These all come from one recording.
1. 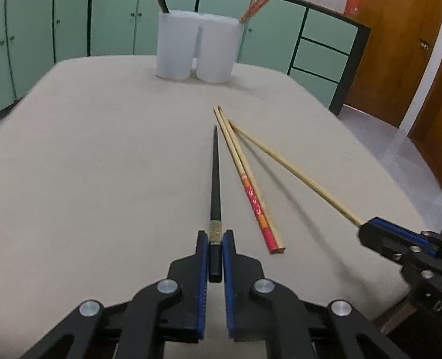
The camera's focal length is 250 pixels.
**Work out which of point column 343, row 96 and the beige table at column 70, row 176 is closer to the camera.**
The beige table at column 70, row 176.

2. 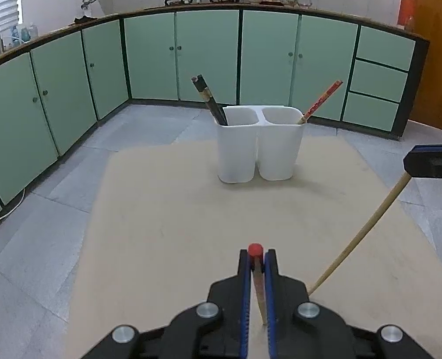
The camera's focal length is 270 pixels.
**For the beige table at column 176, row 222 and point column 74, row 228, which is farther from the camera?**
Point column 74, row 228.

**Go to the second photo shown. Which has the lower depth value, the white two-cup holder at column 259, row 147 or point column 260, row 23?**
The white two-cup holder at column 259, row 147.

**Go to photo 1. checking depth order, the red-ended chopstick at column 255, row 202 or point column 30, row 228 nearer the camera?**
Point column 30, row 228.

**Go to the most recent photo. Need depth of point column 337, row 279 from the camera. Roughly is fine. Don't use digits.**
Thirty-three centimetres.

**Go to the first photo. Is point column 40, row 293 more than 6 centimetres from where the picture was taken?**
Yes.

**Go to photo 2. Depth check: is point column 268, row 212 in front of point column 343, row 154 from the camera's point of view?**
Yes.

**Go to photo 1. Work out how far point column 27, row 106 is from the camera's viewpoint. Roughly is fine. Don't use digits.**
Twenty-nine centimetres.

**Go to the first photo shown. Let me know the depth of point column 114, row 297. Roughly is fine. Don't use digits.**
Fourteen centimetres.

